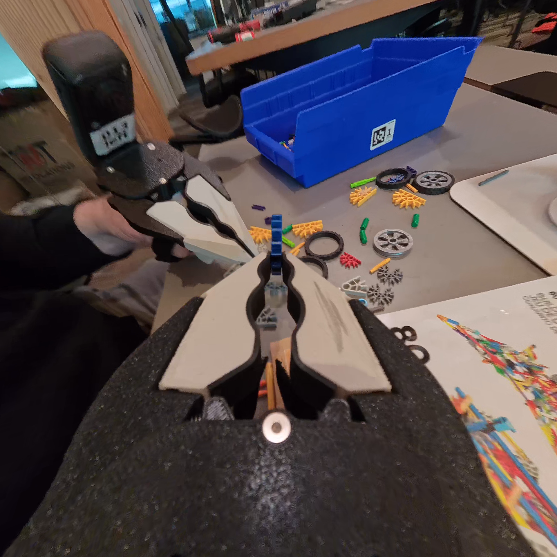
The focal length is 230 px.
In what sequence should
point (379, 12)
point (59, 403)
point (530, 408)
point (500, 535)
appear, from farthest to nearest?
point (379, 12) > point (59, 403) > point (530, 408) > point (500, 535)

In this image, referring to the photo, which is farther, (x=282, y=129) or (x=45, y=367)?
(x=282, y=129)

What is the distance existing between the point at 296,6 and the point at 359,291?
2.672 feet

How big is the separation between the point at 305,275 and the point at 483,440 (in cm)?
14.4

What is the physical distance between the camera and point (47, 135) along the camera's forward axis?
6.823 feet

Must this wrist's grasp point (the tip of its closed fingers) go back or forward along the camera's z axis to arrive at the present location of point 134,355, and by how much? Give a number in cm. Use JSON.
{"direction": "back", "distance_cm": 8.1}

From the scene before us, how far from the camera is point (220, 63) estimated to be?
0.585 m

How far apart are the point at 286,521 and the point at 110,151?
0.872 feet

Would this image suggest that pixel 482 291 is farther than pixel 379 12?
No

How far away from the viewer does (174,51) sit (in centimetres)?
461.3

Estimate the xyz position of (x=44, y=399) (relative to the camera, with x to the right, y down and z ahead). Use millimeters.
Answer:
(-178, 92, 178)

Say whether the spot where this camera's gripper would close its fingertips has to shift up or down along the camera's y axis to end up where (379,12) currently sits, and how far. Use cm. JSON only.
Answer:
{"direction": "up", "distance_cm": 60.3}

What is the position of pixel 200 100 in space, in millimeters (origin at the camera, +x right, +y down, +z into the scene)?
(-1369, -3132, 4106)

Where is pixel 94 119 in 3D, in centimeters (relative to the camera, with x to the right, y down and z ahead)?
(-13.0, -11.2, 16.4)

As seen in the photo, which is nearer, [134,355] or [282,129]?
[134,355]

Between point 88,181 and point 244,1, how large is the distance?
2.849m

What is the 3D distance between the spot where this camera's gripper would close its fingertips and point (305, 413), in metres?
0.109

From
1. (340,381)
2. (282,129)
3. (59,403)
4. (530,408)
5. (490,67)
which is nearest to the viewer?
(340,381)

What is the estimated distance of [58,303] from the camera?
0.805ft

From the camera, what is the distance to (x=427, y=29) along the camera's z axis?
1.965 feet

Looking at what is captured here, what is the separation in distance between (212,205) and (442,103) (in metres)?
0.392

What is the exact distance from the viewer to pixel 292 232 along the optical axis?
301 millimetres

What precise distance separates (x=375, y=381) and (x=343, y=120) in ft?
1.095

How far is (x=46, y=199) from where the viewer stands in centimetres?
206.0

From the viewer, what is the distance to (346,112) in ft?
0.967

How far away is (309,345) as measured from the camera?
7.6 centimetres

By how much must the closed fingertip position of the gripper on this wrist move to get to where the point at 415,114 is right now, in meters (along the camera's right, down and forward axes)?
(0.202, -0.228, 0.193)
